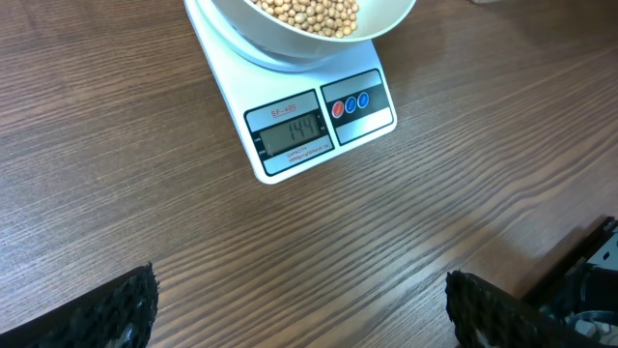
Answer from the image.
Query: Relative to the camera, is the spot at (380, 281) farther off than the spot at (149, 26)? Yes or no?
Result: yes
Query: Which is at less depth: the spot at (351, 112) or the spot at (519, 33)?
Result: spot at (351, 112)
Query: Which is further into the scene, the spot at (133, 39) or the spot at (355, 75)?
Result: spot at (355, 75)
